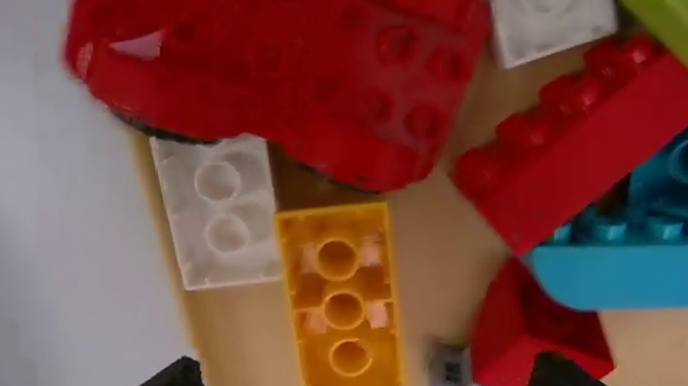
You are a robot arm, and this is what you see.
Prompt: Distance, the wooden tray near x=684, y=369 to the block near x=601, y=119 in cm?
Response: around 11.8 cm

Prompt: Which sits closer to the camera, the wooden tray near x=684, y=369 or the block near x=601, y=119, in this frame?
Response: the block

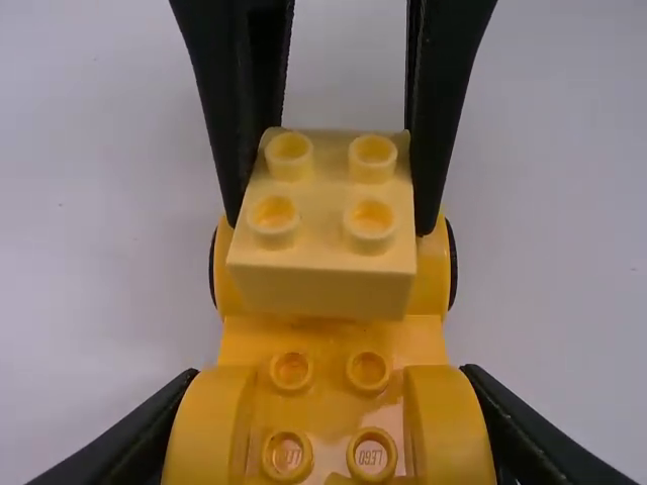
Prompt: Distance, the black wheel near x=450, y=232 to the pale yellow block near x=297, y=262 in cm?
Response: around 4.6 cm

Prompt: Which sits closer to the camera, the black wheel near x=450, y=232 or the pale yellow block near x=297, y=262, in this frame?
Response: the pale yellow block

